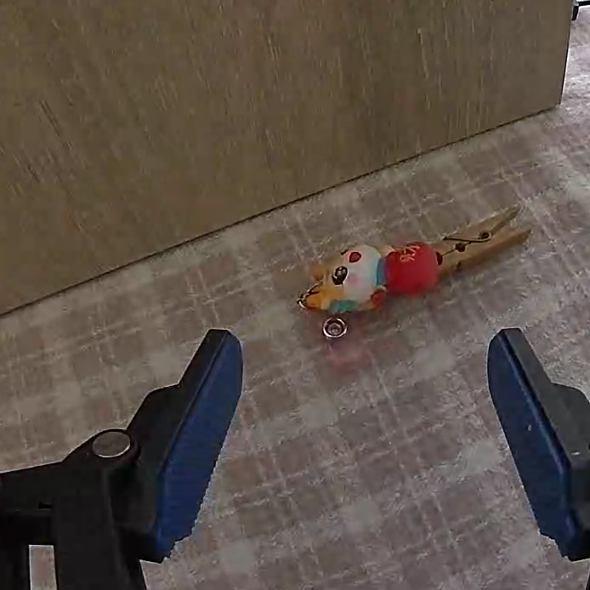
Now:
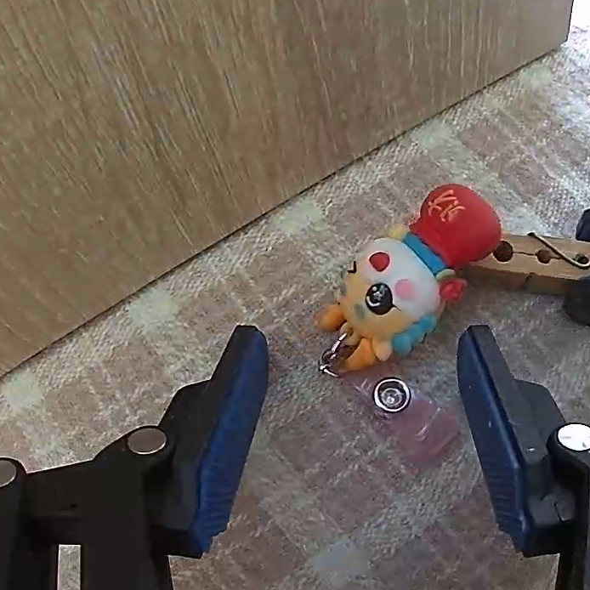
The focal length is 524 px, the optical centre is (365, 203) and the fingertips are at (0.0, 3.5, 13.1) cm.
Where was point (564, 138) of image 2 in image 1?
[536, 173]
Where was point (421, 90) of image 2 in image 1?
[435, 126]
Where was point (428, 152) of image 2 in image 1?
[434, 169]
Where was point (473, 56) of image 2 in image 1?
[477, 108]
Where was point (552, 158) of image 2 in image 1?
[523, 185]
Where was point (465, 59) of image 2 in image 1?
[470, 109]
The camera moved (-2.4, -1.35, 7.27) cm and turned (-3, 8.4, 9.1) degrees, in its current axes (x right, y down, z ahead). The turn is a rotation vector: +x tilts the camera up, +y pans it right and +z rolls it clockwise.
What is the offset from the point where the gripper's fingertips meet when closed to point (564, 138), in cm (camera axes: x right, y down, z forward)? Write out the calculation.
Same point in image 1: (536, 173)
Lens distortion: large, but it mostly cancels out here
Corrected for the turn = (536, 173) rotated by (3, -8.4, -9.1) degrees = (447, 127)
Disparity in x = 447 - 564 = -117 px
Pixels from centre = 447 - 365 = 82 px
Depth = (focal length * move right - pixels from centre * move ahead) / disparity = (524 * (-2.4) - 82 * 7.27) / (-117) = (-1257.6 - 596.14) / (-117) = -1853.74 / (-117) = 15.8 cm
Right of the camera ~ 6.4 cm
Down from the camera ~ -2.1 cm
Offset = (right, down, depth) - fingertips = (6.4, -2.1, 15.8) - (0.0, 3.5, 13.1) = (6.4, -5.6, 2.7) cm
Between the fingers? no
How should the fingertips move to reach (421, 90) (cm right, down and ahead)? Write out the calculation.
Same point in image 1: (435, 126)
Lens distortion: small
Corrected for the turn = (435, 126) rotated by (3, -8.4, -9.1) degrees = (343, 94)
Disparity in x = 343 - 421 = -78 px
Pixels from centre = 343 - 365 = -22 px
Depth = (focal length * move right - pixels from centre * move ahead) / disparity = (524 * (-2.4) - (-22) * 7.27) / (-78) = (-1257.6 - (-159.94)) / (-78) = -1097.66 / (-78) = 14.1 cm
Right of the camera = (x - centre x) * depth / focal length = (421 - 365) * 14.1 / 524 = 1.5 cm
Down from the camera = (y - centre y) * depth / focal length = (90 - 203) * 14.1 / 524 = -3.0 cm
Offset = (right, down, depth) - fingertips = (1.5, -3.0, 14.1) - (0.0, 3.5, 13.1) = (1.5, -6.5, 1.0) cm
Between the fingers? no
